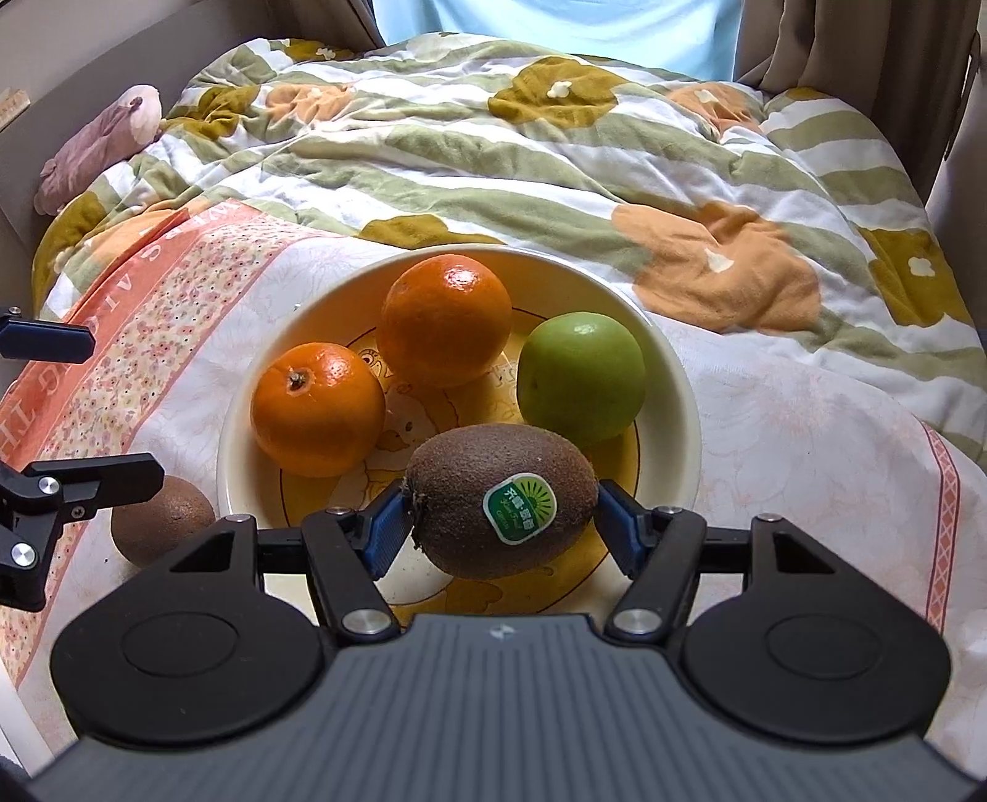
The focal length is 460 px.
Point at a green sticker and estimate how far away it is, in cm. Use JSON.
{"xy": [519, 508], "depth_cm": 11.2}
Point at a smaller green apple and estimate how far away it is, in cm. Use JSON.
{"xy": [580, 366], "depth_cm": 16.3}
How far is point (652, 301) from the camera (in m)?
0.471
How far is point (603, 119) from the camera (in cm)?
63.4
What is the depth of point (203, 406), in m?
0.228
